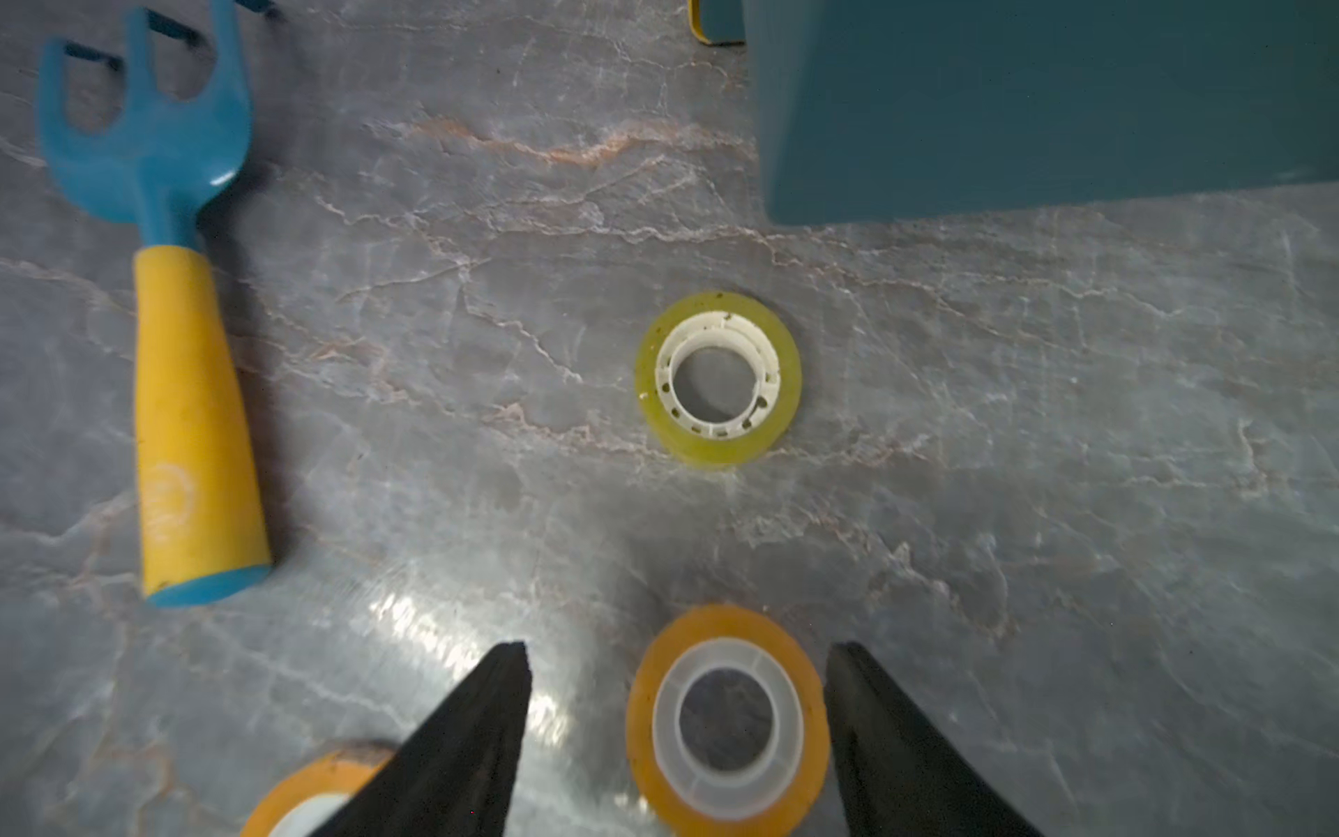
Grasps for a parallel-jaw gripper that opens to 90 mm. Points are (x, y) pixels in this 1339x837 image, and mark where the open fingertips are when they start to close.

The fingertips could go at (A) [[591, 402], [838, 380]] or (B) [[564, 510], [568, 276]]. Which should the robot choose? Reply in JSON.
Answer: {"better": "A", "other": "misses"}

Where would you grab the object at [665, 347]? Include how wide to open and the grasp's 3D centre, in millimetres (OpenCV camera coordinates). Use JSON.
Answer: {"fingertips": [[605, 359], [826, 409]], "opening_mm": 70, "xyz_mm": [13, -7, 146]}

